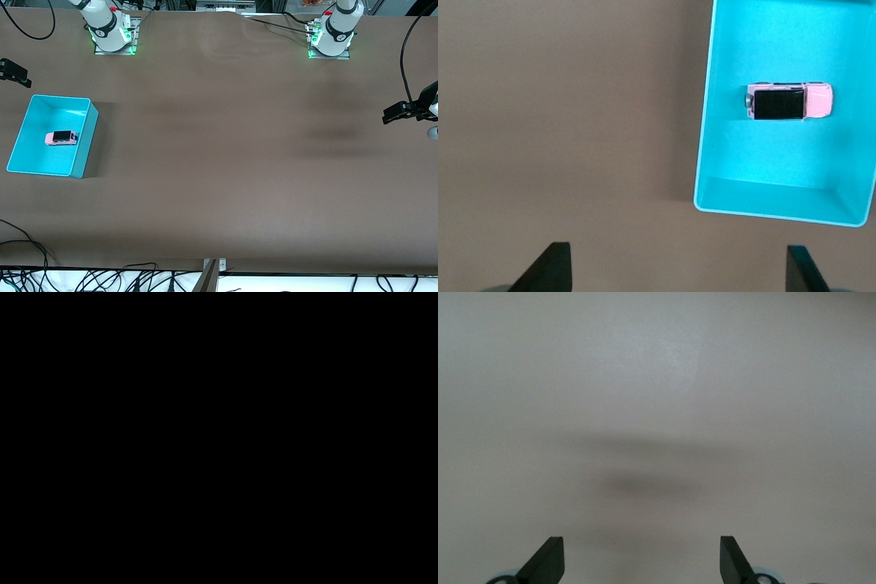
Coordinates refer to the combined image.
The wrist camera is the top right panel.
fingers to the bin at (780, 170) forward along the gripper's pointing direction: 42.0 centimeters
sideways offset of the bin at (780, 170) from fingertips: right by 13.4 centimeters
